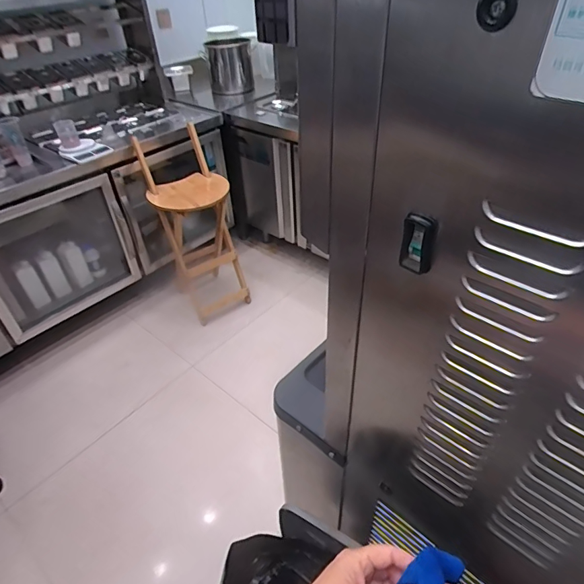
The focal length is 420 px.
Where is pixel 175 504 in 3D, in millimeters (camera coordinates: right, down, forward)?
(-447, 818, 1628)

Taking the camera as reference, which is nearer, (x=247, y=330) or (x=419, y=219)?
(x=419, y=219)

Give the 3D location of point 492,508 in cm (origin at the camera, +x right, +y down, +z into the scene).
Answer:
(24.7, 26.8, 52.2)

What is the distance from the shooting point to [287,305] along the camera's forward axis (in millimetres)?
1965

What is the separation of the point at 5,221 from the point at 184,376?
0.853m

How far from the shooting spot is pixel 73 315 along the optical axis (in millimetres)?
1801

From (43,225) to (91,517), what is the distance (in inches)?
41.52

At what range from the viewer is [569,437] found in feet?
1.312

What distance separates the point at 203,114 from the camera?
7.873 feet

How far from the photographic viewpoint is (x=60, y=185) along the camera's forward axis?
1.586m

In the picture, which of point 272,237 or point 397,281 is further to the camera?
point 272,237

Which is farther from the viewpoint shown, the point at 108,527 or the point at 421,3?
the point at 108,527

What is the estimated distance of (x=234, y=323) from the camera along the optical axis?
191.6cm

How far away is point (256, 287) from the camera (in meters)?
2.059

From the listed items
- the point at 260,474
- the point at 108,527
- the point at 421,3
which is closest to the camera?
the point at 421,3

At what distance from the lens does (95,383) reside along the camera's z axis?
176.4 centimetres

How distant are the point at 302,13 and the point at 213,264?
1.761 meters

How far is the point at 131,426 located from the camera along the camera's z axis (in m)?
1.570

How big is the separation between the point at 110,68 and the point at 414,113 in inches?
82.70

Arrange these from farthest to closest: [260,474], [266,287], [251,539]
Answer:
[266,287], [260,474], [251,539]

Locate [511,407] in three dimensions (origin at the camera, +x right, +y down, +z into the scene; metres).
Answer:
(0.221, 0.117, 0.427)

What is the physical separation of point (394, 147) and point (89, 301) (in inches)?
69.41

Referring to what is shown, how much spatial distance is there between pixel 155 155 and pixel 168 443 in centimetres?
119.3
